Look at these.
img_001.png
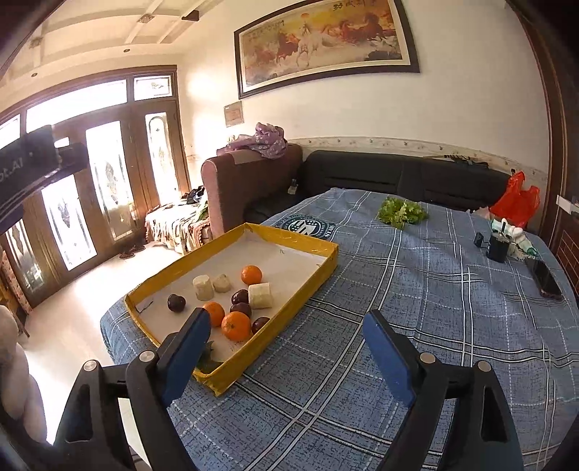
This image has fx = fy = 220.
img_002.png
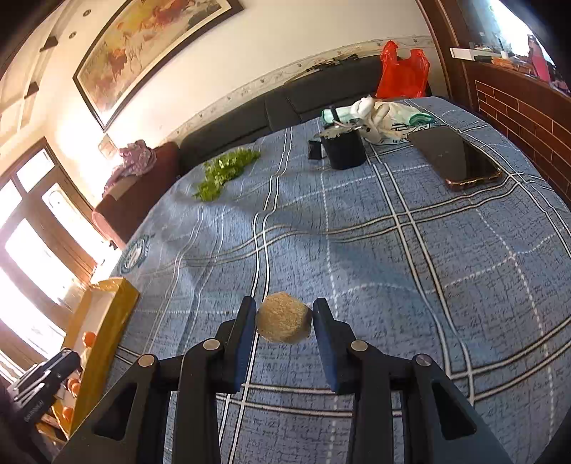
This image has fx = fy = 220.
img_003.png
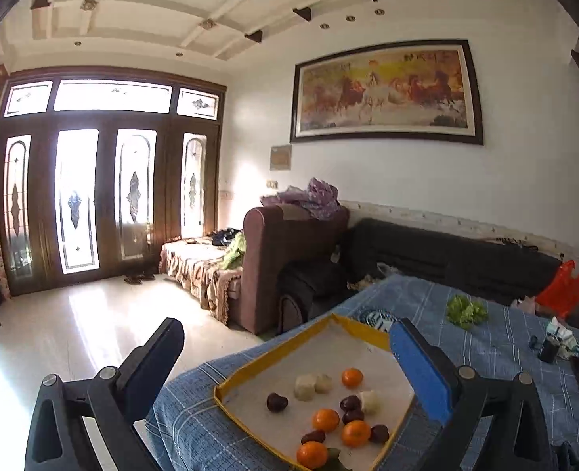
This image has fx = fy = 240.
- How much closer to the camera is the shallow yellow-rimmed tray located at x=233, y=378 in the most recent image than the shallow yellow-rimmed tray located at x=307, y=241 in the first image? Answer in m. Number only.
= 0.13
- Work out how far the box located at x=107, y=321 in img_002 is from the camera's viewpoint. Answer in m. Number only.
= 0.24
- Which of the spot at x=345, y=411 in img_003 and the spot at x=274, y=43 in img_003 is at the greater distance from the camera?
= spot at x=274, y=43 in img_003
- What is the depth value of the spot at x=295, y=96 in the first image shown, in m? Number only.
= 1.74
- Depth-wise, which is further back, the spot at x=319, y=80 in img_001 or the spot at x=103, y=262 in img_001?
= spot at x=103, y=262 in img_001
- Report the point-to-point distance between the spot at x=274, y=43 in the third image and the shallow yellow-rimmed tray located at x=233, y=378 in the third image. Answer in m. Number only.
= 3.15
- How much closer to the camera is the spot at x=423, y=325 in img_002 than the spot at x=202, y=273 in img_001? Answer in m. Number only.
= 0.29
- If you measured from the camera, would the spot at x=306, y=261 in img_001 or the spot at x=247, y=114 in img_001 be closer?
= spot at x=306, y=261 in img_001
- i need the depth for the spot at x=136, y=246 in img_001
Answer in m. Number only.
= 2.50
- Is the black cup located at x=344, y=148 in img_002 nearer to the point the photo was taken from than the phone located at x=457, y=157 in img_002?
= no
